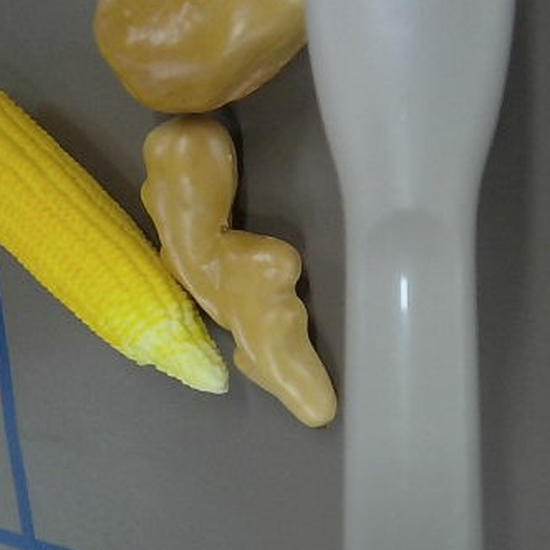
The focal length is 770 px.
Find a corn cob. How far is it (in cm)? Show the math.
Position in the image: (27, 191)
Endpoints: (24, 265), (102, 188)
Size in the image = sqrt((102 - 24)^2 + (265 - 188)^2) = 110 px
Real size: about 4.6 cm
Distance from the camera = focal length * real size / size in the image = 770 * 4.6 / 110 = 32.2 cm
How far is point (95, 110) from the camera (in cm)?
34.6
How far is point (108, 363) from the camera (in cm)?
37.6
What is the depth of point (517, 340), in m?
0.278
